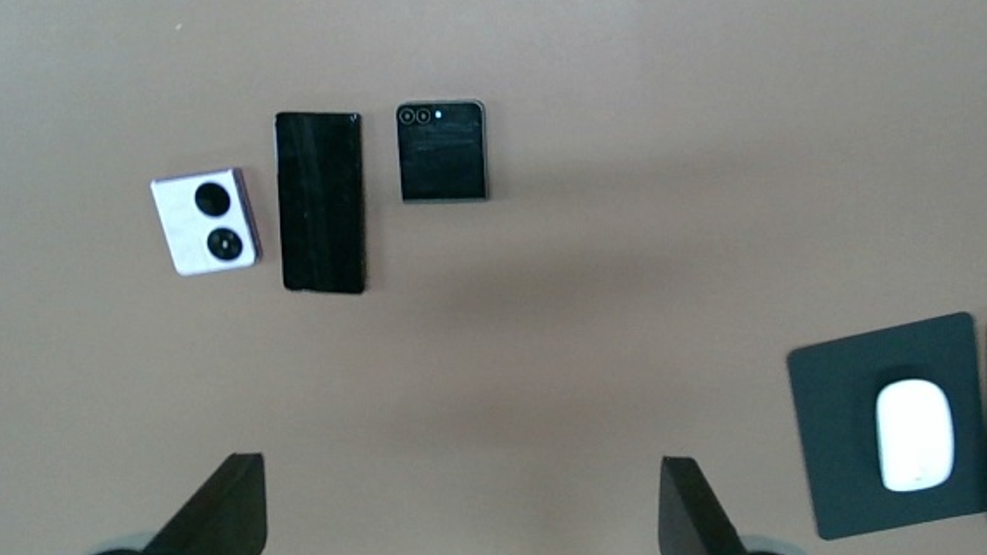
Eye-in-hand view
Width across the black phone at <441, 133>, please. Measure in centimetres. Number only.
7.1
